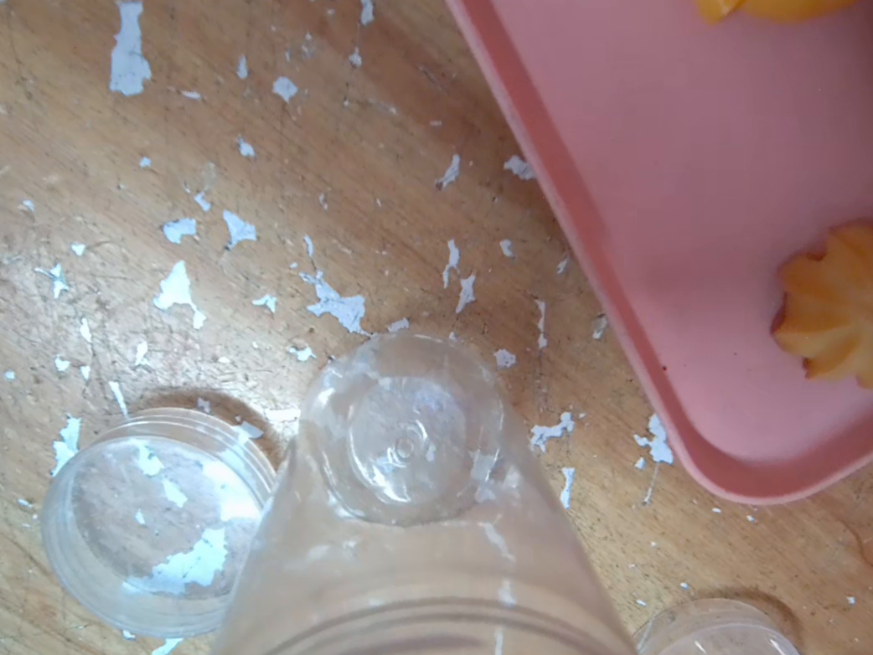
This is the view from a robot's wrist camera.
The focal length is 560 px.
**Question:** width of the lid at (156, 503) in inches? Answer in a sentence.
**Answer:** The lid at (156, 503) is approximately 2.4 inches in width.

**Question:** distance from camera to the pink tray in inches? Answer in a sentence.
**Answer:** The pink tray sits 5.9 inches from the camera.

